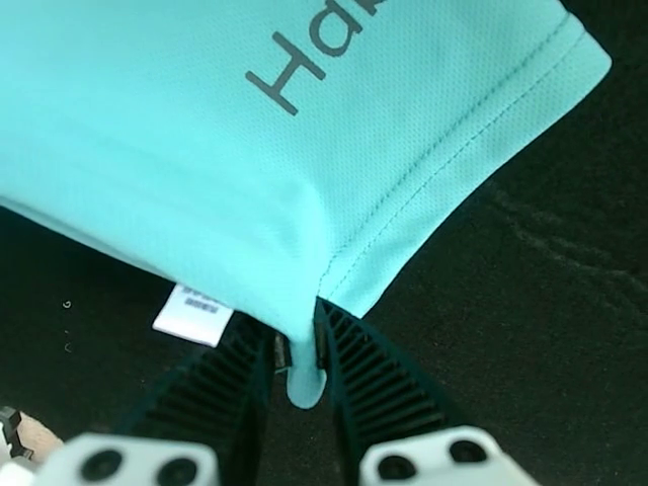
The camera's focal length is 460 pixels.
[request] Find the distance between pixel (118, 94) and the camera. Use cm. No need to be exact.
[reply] Close to 14 cm.
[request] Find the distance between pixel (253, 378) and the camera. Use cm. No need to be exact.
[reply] 10 cm.
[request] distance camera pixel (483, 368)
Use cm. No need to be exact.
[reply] Pixel (483, 368) sits about 20 cm away.
